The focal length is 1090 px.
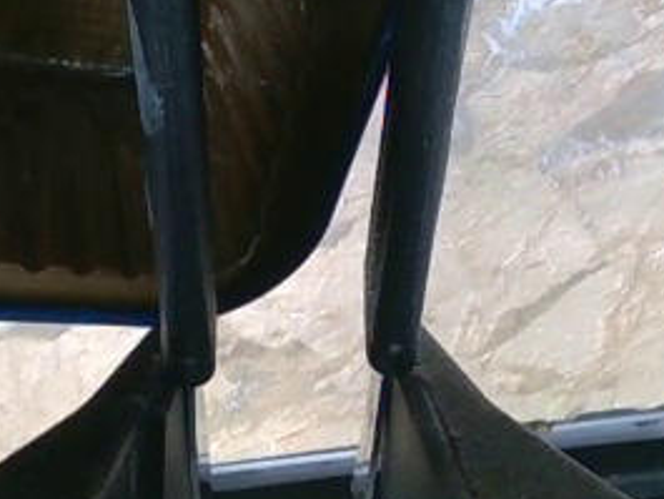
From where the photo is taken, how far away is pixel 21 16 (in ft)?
0.531

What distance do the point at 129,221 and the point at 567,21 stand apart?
0.093m

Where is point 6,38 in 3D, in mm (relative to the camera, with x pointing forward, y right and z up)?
(163, -49, 32)

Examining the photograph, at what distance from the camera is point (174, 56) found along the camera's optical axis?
4.24 inches

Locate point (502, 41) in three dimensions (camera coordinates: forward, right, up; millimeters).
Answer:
(195, 30, 37)

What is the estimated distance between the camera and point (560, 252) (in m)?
0.235

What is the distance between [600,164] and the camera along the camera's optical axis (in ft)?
0.721

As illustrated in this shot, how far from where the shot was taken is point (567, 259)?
0.237 meters

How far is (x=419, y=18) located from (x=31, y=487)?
0.198ft

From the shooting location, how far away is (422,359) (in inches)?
4.87

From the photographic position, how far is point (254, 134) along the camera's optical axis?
0.426ft

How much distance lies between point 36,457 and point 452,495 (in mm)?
35

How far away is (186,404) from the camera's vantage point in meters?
0.120

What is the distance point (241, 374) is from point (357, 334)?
2.7cm

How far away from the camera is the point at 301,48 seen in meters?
0.122

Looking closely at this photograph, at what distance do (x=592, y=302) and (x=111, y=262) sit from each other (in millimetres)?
141

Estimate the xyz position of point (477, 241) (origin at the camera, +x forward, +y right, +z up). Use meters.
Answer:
(0.228, 0.030, 0.002)
